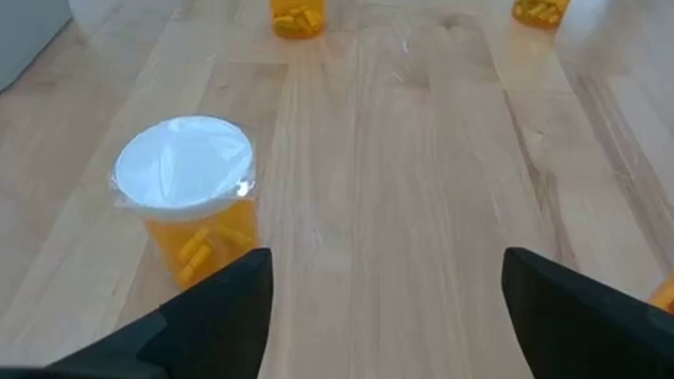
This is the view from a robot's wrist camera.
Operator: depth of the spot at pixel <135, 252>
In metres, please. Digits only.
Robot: 0.211
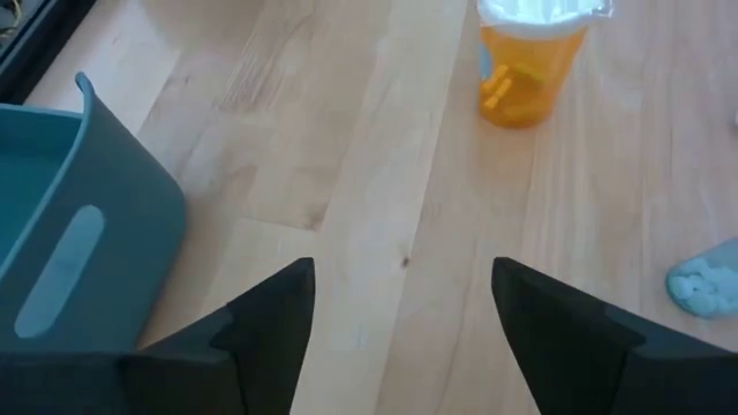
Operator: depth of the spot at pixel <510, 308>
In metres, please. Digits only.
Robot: 0.095
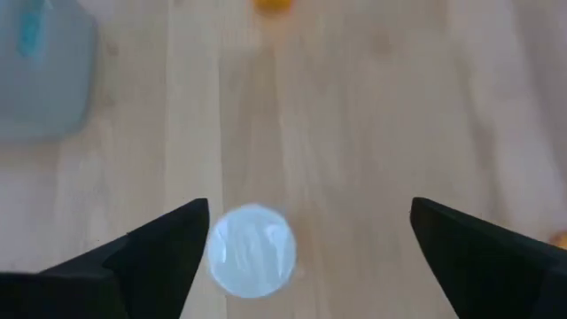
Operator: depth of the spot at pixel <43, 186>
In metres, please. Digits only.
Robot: 0.235
